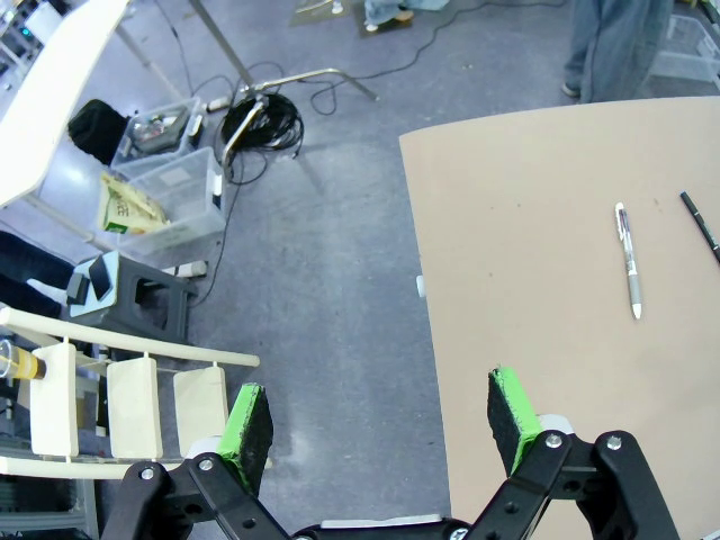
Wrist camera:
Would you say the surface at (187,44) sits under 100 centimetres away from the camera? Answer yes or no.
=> no
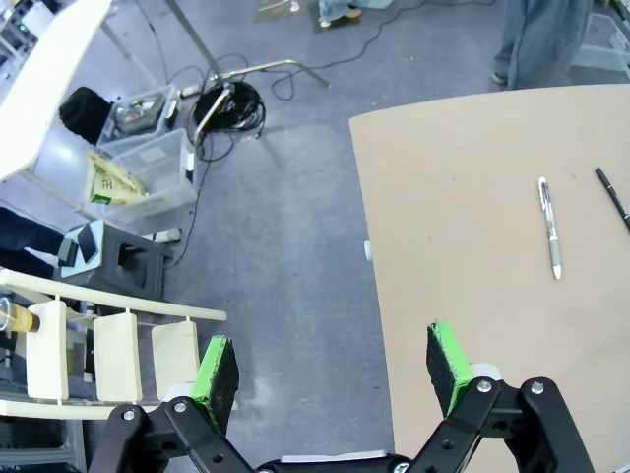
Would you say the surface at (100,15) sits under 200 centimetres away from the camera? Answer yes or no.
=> yes
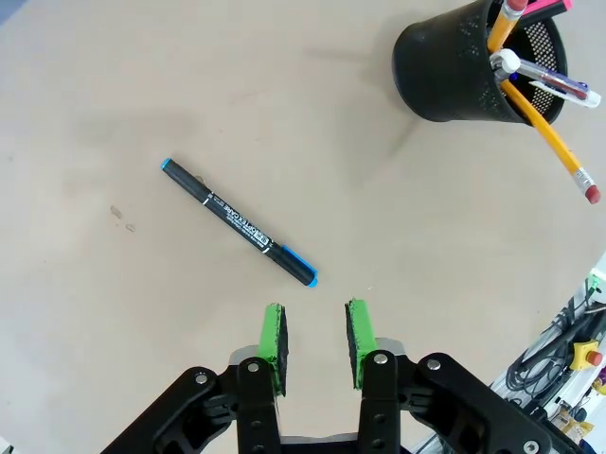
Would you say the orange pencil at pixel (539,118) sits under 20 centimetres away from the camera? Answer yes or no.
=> yes
